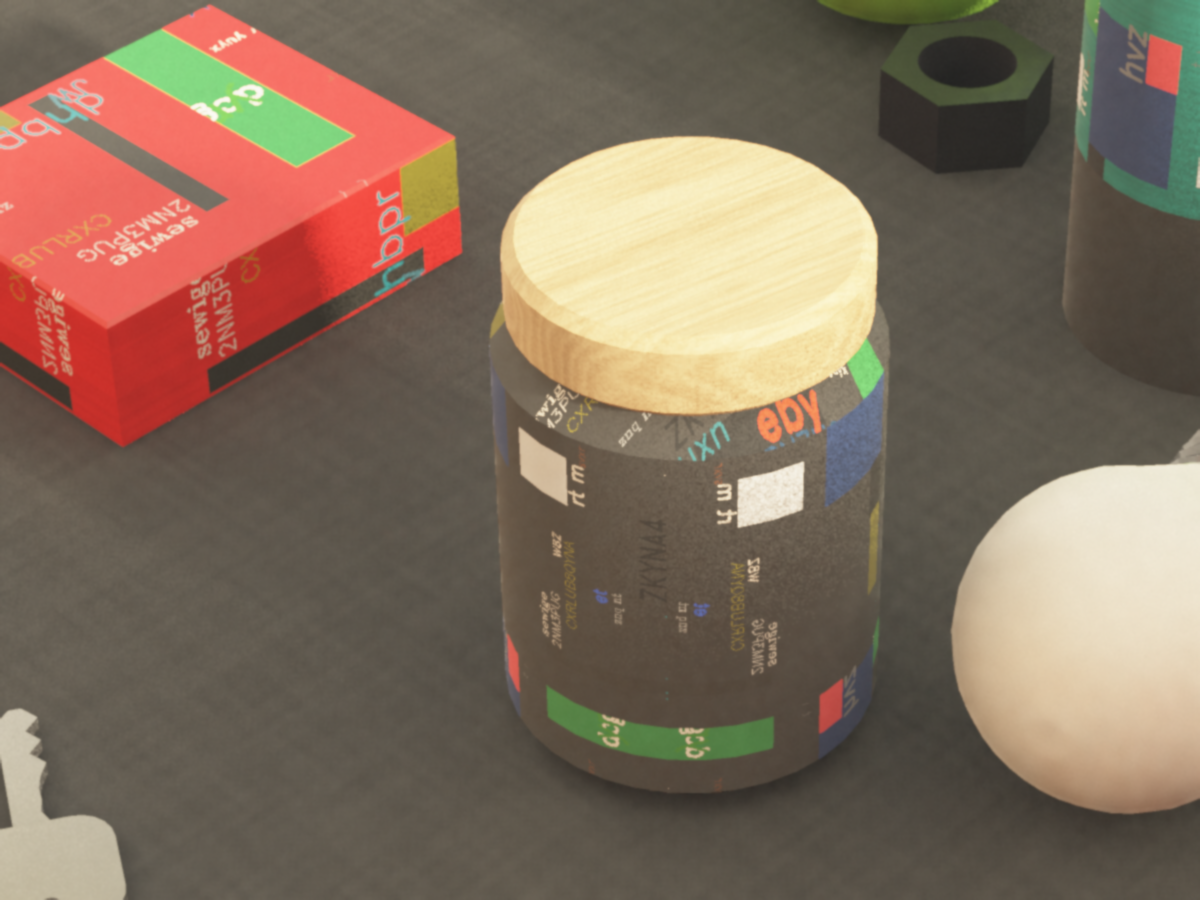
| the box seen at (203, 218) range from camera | 25.5 inches |
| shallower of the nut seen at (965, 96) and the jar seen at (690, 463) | the jar |
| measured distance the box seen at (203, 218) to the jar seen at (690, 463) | 6.7 inches |
